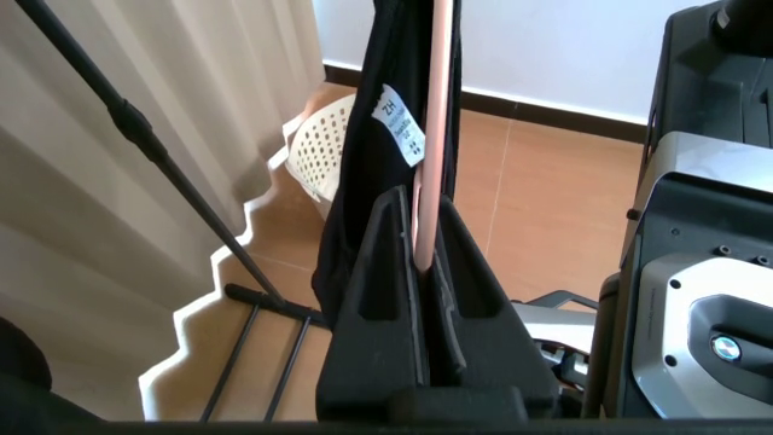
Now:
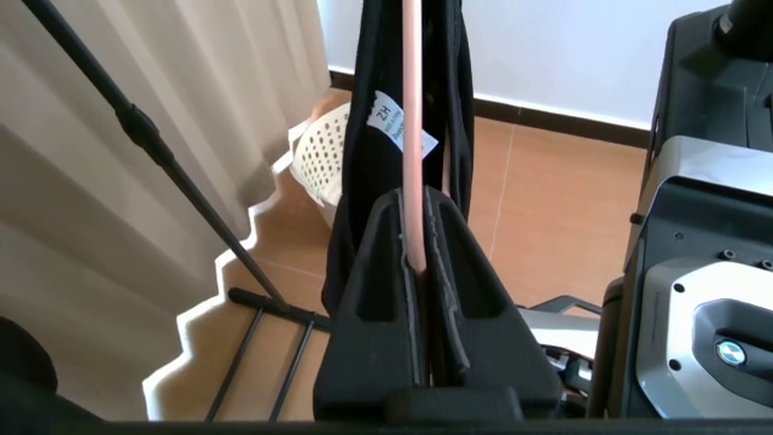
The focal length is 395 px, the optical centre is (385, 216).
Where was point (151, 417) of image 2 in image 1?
[147, 413]
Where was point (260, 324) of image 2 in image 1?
[256, 320]
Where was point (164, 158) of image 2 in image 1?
[157, 154]
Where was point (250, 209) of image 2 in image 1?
[246, 205]
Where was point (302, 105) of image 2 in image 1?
[296, 100]
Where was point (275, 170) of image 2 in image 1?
[271, 166]
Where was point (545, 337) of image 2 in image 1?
[541, 332]
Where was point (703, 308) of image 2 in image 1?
[699, 304]
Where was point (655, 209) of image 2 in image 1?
[651, 205]
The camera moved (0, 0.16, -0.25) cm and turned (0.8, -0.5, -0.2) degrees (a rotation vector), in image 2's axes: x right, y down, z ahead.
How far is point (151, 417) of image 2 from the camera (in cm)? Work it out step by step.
Same point in image 1: (147, 413)
Lens distortion: small
Without the rotation = (147, 413) rotated by (-0.8, 0.5, 0.2) degrees = (149, 418)
Parallax in x = 149 − 151 = -2 px, too small to triangulate
Depth ≈ 103.2 cm
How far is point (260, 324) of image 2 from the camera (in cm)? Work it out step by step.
Same point in image 1: (256, 320)
Lens distortion: small
Without the rotation = (256, 320) rotated by (-0.8, 0.5, 0.2) degrees = (259, 325)
Parallax in x = 259 − 260 = -1 px, too small to triangulate
Depth ≈ 115.6 cm
